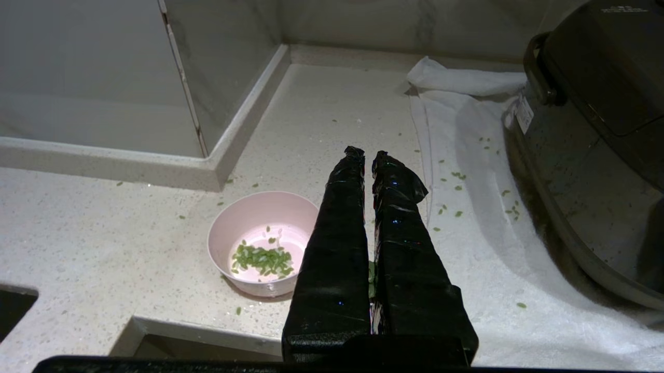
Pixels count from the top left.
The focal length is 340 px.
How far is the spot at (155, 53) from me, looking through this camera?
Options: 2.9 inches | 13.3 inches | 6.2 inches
13.3 inches

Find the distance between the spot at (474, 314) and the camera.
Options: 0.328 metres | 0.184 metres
0.328 metres

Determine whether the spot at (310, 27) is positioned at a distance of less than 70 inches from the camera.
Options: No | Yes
Yes

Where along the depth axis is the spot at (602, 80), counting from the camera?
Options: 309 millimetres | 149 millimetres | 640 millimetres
309 millimetres

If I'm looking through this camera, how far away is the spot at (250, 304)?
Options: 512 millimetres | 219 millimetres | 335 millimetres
335 millimetres

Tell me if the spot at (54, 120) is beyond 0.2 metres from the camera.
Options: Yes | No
Yes

